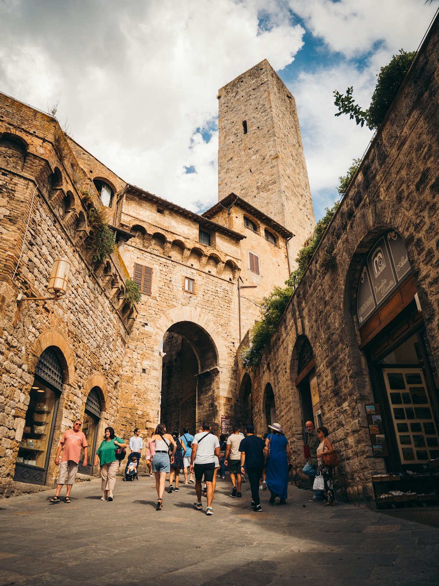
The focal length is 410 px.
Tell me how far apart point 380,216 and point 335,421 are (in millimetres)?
3457

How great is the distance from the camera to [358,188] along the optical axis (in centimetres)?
584

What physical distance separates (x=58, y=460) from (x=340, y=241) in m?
5.85

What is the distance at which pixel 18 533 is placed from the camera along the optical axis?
4.13 meters

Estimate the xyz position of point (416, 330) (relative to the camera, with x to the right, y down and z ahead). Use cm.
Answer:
(240, 46, 500)

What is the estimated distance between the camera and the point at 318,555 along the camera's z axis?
330cm

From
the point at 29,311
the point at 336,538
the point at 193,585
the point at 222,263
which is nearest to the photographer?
the point at 193,585

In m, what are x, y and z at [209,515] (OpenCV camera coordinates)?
(-0.13, 3.03, 5.58)

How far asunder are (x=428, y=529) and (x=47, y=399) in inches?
266

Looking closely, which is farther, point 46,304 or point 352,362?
point 46,304

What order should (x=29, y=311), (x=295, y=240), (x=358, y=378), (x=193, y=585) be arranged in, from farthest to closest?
(x=295, y=240) > (x=29, y=311) > (x=358, y=378) > (x=193, y=585)

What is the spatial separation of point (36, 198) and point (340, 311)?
5.71m

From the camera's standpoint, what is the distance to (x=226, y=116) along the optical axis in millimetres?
32062

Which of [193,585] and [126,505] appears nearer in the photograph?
[193,585]

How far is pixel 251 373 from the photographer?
51.6 feet

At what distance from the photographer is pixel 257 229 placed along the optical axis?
23938 mm

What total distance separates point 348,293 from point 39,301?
5.42m

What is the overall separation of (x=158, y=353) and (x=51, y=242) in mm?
9376

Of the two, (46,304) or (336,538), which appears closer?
(336,538)

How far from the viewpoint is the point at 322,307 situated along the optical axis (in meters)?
7.53

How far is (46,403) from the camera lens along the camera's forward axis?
7941mm

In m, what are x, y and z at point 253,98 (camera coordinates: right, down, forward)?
(2.56, -14.63, 30.84)

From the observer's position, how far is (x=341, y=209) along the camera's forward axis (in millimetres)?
6520
